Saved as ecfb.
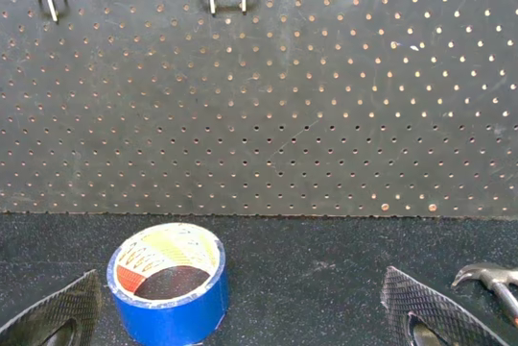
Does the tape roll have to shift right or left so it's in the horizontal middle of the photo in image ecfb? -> right
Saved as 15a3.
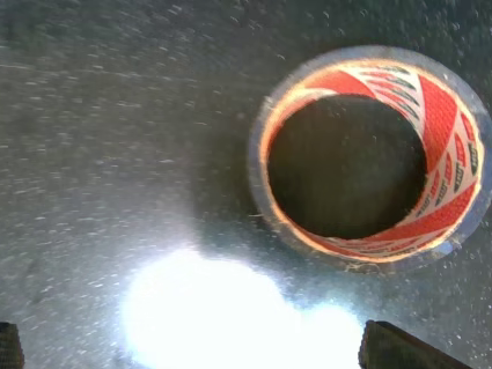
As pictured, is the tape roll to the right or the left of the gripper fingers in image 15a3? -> right
